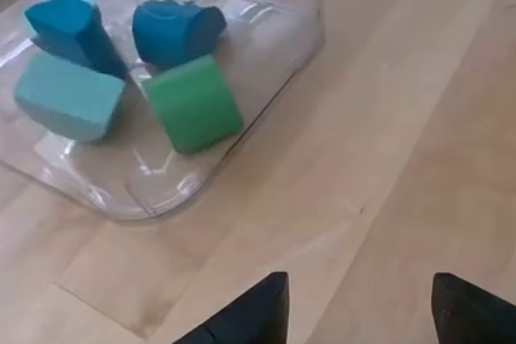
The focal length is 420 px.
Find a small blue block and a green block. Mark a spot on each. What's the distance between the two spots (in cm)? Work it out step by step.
Small blue block: at (64, 19), depth: about 18.4 cm
Green block: at (190, 96), depth: about 16.4 cm
Difference in the image plane: about 7.5 cm
Depth difference = 18.4 - 16.4 = 2.0 cm
Straight-line distance = sqrt(difference in the image plane^2 + depth difference^2) = sqrt(7.5^2 + 2.0^2) = 7.8 cm
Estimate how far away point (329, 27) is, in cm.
21.3
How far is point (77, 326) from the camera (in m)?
0.139
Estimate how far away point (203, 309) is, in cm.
13.8
